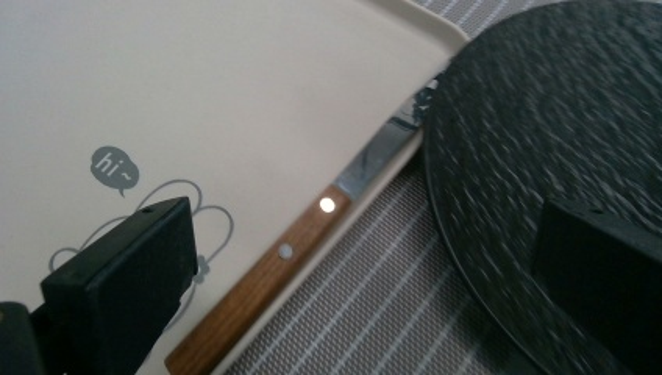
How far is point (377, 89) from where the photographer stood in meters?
0.192

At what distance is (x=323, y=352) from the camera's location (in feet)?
0.459

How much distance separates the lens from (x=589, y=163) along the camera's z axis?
0.526ft

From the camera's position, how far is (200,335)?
0.439 feet

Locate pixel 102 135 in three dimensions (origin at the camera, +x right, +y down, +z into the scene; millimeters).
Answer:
(-124, -28, 183)

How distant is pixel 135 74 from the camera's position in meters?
0.199

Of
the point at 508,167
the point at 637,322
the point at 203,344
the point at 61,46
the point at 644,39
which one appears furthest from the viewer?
the point at 61,46

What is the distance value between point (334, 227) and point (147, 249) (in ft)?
0.303

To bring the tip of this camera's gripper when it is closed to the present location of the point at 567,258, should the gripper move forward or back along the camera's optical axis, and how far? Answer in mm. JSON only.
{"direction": "back", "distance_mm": 35}

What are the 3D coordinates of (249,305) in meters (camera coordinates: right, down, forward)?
(-0.033, 0.048, 0.138)

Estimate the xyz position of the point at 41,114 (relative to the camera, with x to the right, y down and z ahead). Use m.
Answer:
(-0.162, -0.041, 0.189)

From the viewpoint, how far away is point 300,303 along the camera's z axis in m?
0.147

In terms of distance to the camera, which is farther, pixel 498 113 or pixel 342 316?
pixel 498 113

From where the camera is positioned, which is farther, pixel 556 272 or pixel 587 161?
pixel 587 161

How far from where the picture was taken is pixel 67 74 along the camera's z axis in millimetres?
200

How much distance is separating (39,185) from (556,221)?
0.729 ft

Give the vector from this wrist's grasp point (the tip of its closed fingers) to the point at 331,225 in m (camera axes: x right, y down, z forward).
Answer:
(-0.008, 0.011, 0.040)

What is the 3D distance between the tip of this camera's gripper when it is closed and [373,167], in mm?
60

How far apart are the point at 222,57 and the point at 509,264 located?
0.616 ft

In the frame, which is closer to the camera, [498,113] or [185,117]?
[498,113]

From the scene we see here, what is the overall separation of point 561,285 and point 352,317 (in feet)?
0.281

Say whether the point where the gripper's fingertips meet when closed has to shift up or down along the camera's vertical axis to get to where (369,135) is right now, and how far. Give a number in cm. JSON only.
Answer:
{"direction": "up", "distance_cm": 3.4}

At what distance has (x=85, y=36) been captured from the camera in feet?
0.694

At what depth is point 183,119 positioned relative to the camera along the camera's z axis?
0.187 m

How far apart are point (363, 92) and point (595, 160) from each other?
12.0 centimetres

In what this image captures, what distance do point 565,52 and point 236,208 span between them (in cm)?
19.0

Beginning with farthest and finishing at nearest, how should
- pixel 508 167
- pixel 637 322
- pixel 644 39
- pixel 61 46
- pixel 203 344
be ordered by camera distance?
1. pixel 61 46
2. pixel 644 39
3. pixel 508 167
4. pixel 203 344
5. pixel 637 322
